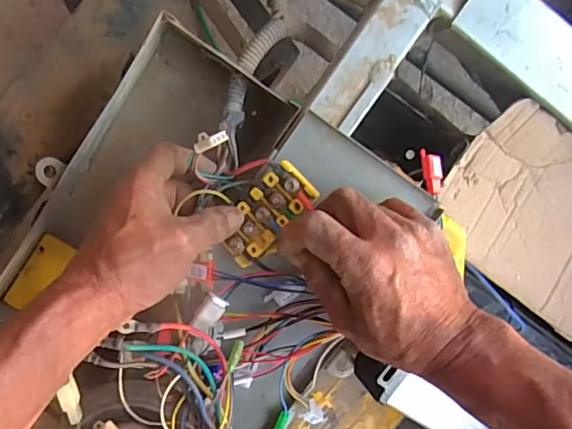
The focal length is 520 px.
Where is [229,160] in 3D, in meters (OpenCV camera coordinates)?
(-0.044, -0.042, 0.406)

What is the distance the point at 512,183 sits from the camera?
437 mm

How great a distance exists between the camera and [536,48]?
0.399 metres

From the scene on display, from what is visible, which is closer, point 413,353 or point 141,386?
point 413,353

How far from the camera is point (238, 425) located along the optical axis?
0.425 m

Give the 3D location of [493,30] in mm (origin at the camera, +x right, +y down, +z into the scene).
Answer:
(155, -137, 393)

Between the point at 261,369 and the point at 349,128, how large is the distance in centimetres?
20.0

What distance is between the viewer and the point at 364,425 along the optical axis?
462mm

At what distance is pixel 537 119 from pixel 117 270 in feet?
1.115

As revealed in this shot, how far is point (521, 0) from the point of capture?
0.392m

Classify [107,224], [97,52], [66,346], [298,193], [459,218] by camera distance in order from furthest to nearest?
1. [97,52]
2. [459,218]
3. [298,193]
4. [107,224]
5. [66,346]

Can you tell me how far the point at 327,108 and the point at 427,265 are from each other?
0.473ft

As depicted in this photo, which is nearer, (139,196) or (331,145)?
(139,196)

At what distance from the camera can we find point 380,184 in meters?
0.402

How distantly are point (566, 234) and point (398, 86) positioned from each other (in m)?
0.218

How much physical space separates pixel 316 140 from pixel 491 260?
0.174 meters

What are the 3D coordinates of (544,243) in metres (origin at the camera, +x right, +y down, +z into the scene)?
(0.215, 0.024, 0.441)

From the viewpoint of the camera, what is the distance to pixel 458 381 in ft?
1.013

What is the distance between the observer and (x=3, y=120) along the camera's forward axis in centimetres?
54.3

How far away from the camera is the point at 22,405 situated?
0.883 ft

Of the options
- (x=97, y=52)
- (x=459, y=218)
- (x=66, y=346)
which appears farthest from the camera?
(x=97, y=52)

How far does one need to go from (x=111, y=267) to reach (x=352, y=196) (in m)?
0.159

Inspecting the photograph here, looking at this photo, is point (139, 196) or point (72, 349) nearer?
point (72, 349)
